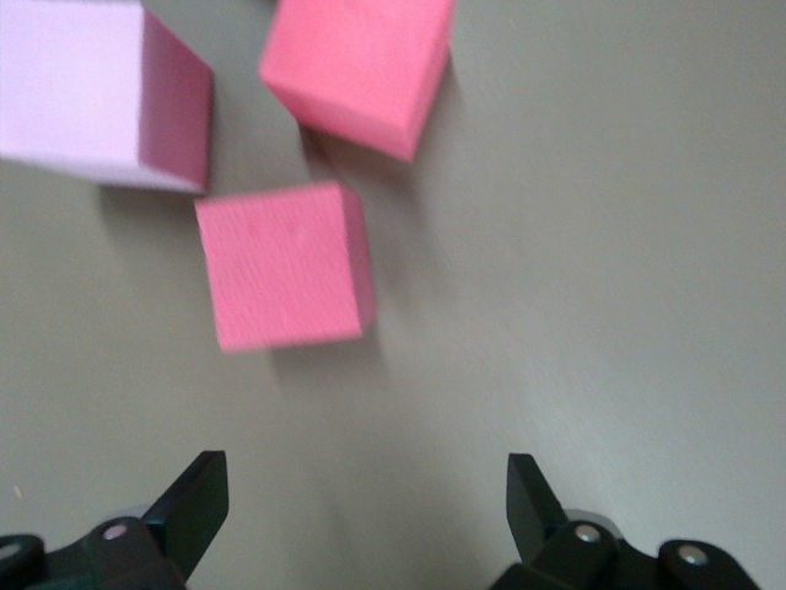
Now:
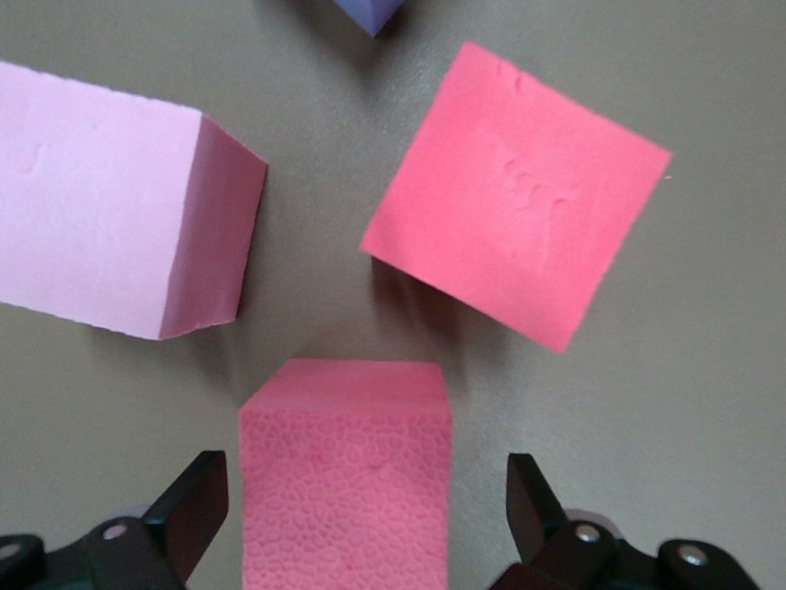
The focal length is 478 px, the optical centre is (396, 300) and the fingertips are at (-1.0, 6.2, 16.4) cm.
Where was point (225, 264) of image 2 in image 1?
[186, 134]
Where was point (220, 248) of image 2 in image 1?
[179, 120]
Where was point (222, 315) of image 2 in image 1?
[192, 179]
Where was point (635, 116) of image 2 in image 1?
out of view
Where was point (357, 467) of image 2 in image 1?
[281, 232]
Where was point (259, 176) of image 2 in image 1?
[206, 76]
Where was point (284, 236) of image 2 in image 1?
[233, 125]
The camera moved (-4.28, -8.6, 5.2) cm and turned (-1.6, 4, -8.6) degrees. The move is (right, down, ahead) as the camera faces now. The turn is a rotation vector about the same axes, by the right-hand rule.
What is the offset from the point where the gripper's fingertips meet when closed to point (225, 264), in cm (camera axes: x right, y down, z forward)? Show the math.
Match in image 1: (186, 134)
Lens distortion: small
Without the rotation = (186, 134) rotated by (1.6, -4, 8.6) degrees = (172, 80)
Parallax in y = 80 - 264 = -184 px
Pixels from centre = 80 - 300 = -220 px
Depth = (focal length × move down - pixels from centre × move ahead) / parallax = (478 × (-8.6) - (-220) × 5.2) / (-184) = (-4110.8 - (-1144)) / (-184) = -2966.8 / (-184) = 16.1 cm
Right of the camera = (x - centre x) × depth / focal length = (225 - 396) × 16.1 / 478 = -5.8 cm
Down from the camera = (y - centre y) × depth / focal length = (264 - 300) × 16.1 / 478 = -1.2 cm
Offset = (right, down, depth) - fingertips = (-5.8, -1.2, 16.1) - (-1.0, 6.2, 16.4) = (-4.8, -7.4, -0.3) cm
If I closed now, would that point be between the fingertips? no
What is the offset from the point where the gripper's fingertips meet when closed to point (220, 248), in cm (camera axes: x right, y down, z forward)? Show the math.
Match in image 1: (179, 120)
Lens distortion: small
Without the rotation = (179, 120) rotated by (1.6, -4, 8.6) degrees = (167, 64)
Parallax in y = 64 - 248 = -184 px
Pixels from centre = 64 - 300 = -236 px
Depth = (focal length × move down - pixels from centre × move ahead) / parallax = (478 × (-8.6) - (-236) × 5.2) / (-184) = (-4110.8 - (-1227.2)) / (-184) = -2883.6 / (-184) = 15.7 cm
Right of the camera = (x - centre x) × depth / focal length = (220 - 396) × 15.7 / 478 = -5.8 cm
Down from the camera = (y - centre y) × depth / focal length = (248 - 300) × 15.7 / 478 = -1.7 cm
Offset = (right, down, depth) - fingertips = (-5.8, -1.7, 15.7) - (-1.0, 6.2, 16.4) = (-4.8, -7.9, -0.7) cm
If I closed now, would that point be between the fingertips? no
